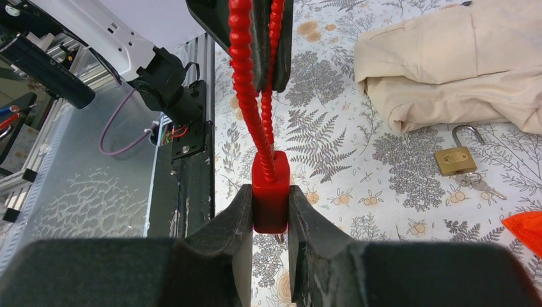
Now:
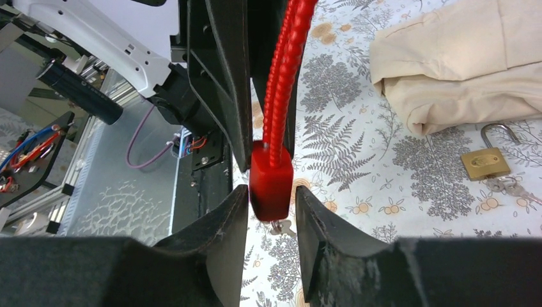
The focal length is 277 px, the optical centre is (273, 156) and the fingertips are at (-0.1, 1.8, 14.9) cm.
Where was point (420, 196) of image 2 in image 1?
[397, 189]
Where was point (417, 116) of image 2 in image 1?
[397, 114]
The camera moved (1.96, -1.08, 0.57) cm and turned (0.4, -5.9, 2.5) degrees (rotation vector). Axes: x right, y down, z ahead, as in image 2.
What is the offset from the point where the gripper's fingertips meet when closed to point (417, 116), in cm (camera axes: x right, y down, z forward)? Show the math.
In image 1: (397, 114)
Lens distortion: small
Corrected for the turn = (397, 114) rotated by (-0.4, 5.9, -2.5) degrees = (431, 107)
Parallax in x = 431 - 417 = 14 px
Pixels from centre = 431 - 273 = 158 px
Depth = (focal length * move right - pixels from centre * move ahead) / parallax = (277 * 1.96 - 158 * 0.57) / 14 = (542.92 - 90.06) / 14 = 452.86 / 14 = 32.3 cm
Right of the camera = (x - centre x) * depth / focal length = (417 - 273) * 32.3 / 277 = 16.8 cm
Down from the camera = (y - centre y) * depth / focal length = (116 - 156) * 32.3 / 277 = -4.7 cm
Offset = (right, down, depth) - fingertips = (16.8, -4.7, 32.3) - (-0.1, 1.8, 14.9) = (16.9, -6.5, 17.4) cm
If I closed now, would that point be between the fingertips? no
